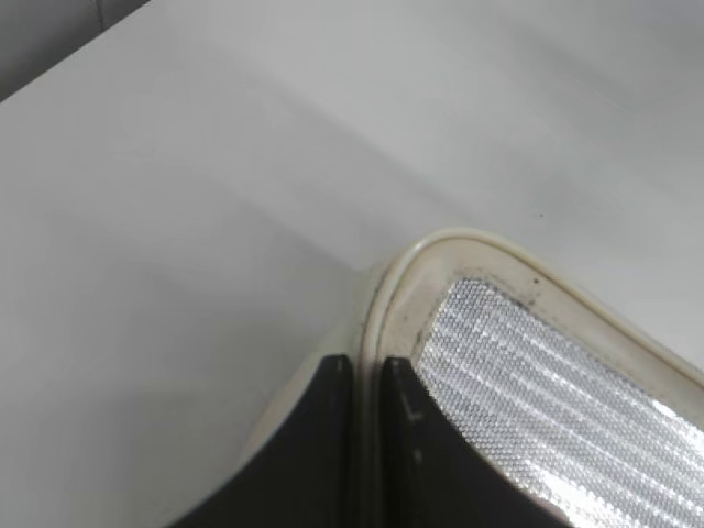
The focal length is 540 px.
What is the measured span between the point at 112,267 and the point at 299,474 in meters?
0.213

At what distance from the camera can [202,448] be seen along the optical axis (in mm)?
231

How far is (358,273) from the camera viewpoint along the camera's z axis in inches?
11.15

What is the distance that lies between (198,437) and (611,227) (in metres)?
0.270

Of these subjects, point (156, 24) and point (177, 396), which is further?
point (156, 24)

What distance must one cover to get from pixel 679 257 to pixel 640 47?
0.192 m

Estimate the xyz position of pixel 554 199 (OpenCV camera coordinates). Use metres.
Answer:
(0.128, -0.029, 0.342)

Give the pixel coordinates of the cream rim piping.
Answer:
(452, 233)

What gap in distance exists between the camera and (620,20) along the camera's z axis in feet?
1.468

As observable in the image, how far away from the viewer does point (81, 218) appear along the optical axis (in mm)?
265

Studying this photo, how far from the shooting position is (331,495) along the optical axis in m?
0.070

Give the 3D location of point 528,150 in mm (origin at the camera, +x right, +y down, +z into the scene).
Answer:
(116, -63, 356)

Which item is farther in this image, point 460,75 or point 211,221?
point 460,75

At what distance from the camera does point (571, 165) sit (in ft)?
1.178

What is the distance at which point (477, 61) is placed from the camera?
1.254 ft

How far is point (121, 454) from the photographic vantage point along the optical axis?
0.732 feet

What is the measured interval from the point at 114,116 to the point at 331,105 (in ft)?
0.400
